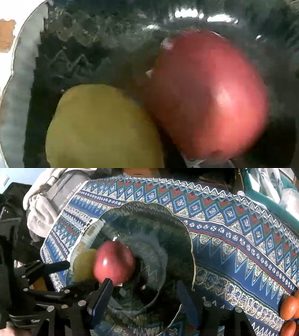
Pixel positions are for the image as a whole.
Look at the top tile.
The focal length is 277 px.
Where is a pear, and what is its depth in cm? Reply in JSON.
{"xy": [105, 150], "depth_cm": 12.4}
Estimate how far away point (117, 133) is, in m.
0.128
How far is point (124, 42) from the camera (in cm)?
20.6
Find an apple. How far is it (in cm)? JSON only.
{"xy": [209, 94], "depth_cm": 12.3}
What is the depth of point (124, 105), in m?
0.137
